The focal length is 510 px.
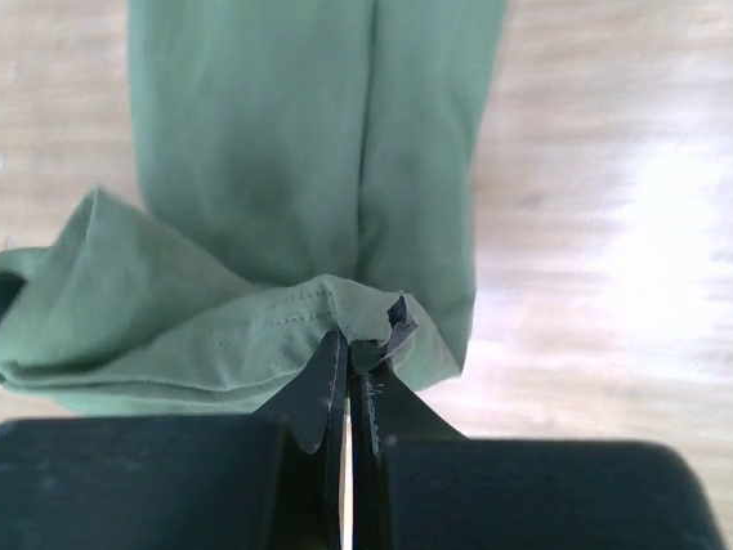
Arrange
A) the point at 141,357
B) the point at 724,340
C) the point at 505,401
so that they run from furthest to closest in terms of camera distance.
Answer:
the point at 505,401 → the point at 724,340 → the point at 141,357

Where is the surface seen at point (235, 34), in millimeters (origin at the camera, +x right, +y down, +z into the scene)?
(-60, -110, 231)

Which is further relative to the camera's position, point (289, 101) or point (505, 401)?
point (505, 401)

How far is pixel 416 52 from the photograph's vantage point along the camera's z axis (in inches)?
8.44

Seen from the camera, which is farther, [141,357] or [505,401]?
[505,401]

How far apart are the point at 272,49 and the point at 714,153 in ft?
0.63

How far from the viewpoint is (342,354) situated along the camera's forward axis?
0.399ft

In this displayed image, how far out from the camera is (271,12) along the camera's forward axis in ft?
0.73

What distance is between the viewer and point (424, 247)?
22.9cm

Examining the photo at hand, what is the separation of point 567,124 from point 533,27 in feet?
0.14

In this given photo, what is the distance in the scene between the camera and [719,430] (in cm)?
23.5

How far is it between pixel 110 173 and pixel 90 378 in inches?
6.24

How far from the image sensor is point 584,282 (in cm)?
23.3

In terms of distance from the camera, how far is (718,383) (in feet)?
0.75

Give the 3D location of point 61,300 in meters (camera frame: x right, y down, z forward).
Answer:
(-0.101, 0.008, 0.164)

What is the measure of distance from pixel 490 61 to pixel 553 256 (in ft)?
0.30

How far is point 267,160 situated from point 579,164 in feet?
0.46

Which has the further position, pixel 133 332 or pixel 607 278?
pixel 607 278

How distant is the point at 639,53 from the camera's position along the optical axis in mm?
203

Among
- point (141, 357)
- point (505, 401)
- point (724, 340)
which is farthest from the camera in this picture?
point (505, 401)

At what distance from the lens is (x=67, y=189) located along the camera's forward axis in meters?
0.30

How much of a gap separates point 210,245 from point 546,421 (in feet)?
0.64

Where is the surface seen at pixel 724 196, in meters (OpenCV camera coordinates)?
(0.148, -0.032, 0.209)
